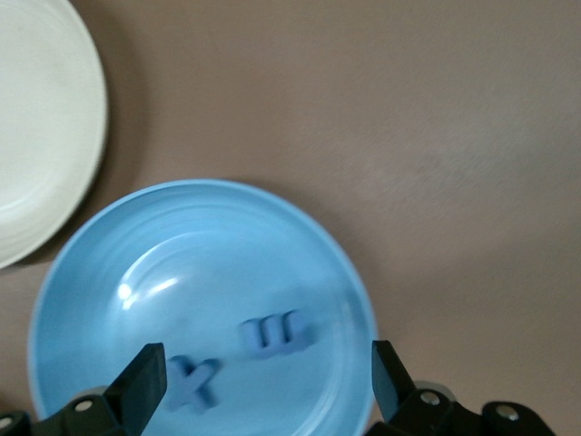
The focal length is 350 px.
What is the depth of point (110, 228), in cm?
20.8
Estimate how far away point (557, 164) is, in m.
0.213
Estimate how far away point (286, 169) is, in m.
0.222
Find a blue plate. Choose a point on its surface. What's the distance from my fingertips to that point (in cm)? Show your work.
Where the fingertips would meet: pixel (269, 347), depth ≈ 16.4 cm
Blue plate: pixel (110, 273), depth ≈ 21.9 cm
Ahead = object depth − fingertip depth = 21.9 − 16.4 = 5.5 cm
Right of the fingertips ≈ -10.3 cm
Down from the fingertips ≈ -2.6 cm
Distance = √(ahead² + right² + down²) = √(5.5² + (-10.3)² + (-2.6)²) = 12.0 cm
